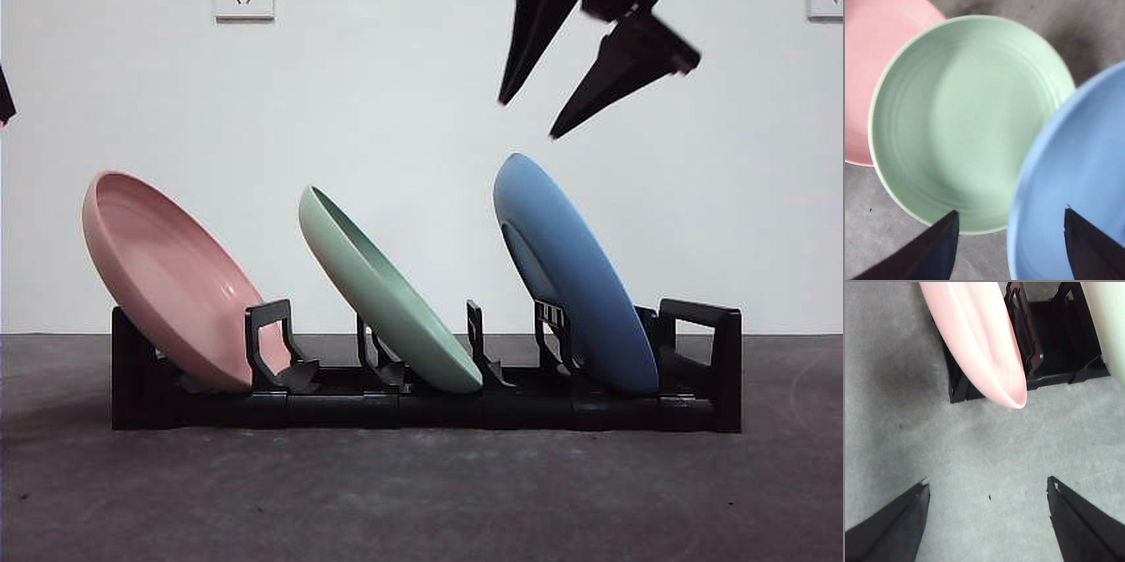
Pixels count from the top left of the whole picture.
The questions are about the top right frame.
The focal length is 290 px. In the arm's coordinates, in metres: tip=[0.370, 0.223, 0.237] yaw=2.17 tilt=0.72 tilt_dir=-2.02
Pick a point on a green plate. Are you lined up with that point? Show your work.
Green plate: pixel (967, 119)
Going straight down, the gripper lands at: (1024, 219)
Offset right in the picture ≈ -0.091 m
Offset up in the picture ≈ 0.092 m
Picture right, in the arm's axes = (cos(yaw), sin(yaw)) = (cos(2.17), sin(2.17)) = (-0.564, 0.826)
Picture up, in the arm's axes = (-sin(yaw), cos(yaw)) = (-0.826, -0.564)
Move = offset right × picture right + offset up × picture up = -0.091 × (-0.564, 0.826) + 0.092 × (-0.826, -0.564) = (-0.025, -0.127) m
Goal = tip + move = (0.370, 0.223) + (-0.025, -0.127) = (0.345, 0.096) m
Length of the move = √((-0.025)² + (-0.127)²) = 0.129 m
Lined up (within 0.02 m)? 0.129 ≥ 0.02, so no
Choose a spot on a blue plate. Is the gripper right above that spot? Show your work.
Blue plate: pixel (1107, 171)
Going straight down, the gripper lands at: (1024, 219)
Offset right in the picture ≈ 0.032 m
Offset up in the picture ≈ 0.036 m
Picture right, in the arm's axes = (cos(yaw), sin(yaw)) = (cos(2.17), sin(2.17)) = (-0.564, 0.826)
Picture up, in the arm's axes = (-sin(yaw), cos(yaw)) = (-0.826, -0.564)
Move = offset right × picture right + offset up × picture up = 0.032 × (-0.564, 0.826) + 0.036 × (-0.826, -0.564) = (-0.048, 0.006) m
Goal = tip + move = (0.370, 0.223) + (-0.048, 0.006) = (0.322, 0.229) m
Length of the move = √((-0.048)² + 0.006²) = 0.048 m
Lined up (within 0.02 m)? 0.048 ≥ 0.02, so no
